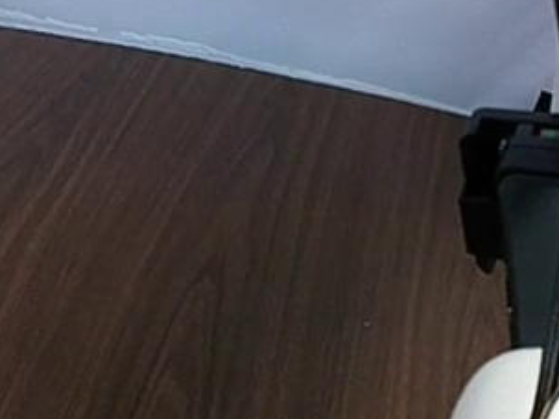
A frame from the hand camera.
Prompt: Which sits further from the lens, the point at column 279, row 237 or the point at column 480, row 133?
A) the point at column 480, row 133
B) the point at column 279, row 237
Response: B

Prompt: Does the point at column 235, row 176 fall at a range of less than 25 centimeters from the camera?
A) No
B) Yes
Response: A

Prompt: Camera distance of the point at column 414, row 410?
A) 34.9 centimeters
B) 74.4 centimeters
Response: A

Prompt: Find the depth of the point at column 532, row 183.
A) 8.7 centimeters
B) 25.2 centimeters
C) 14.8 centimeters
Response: C

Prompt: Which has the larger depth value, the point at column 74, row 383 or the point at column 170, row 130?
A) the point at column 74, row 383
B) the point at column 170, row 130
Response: B

